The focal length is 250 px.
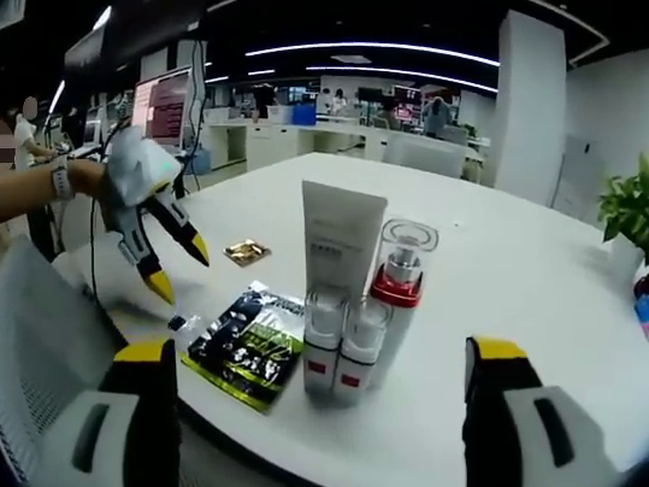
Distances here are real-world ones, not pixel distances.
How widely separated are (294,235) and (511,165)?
8.378 ft

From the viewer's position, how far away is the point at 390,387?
224 millimetres

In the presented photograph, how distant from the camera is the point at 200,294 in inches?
12.76

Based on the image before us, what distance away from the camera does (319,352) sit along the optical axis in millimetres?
179

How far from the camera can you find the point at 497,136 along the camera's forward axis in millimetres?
2099

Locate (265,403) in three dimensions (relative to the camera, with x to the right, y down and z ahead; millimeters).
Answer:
(-54, 150, 200)

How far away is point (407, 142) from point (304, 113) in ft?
6.392

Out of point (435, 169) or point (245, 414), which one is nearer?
point (245, 414)

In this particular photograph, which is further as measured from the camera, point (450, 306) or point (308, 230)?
point (450, 306)

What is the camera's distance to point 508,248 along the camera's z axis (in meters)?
0.481

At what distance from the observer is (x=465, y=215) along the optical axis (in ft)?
2.089

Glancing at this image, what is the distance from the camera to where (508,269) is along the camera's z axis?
410 mm

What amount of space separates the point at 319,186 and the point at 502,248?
1.707 ft

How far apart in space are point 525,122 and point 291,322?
2.762 metres

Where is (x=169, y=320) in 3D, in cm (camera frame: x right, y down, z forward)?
(-20.1, 10.2, 27.5)

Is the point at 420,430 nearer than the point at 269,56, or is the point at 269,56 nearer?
the point at 420,430

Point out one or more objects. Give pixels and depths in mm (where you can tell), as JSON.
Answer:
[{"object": "white tube", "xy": [342, 239], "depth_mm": 171}, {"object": "potted plant", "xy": [644, 212]}, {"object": "white table", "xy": [519, 269], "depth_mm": 408}, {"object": "red collar", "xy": [397, 280], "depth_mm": 167}]

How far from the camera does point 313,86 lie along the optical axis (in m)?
4.982
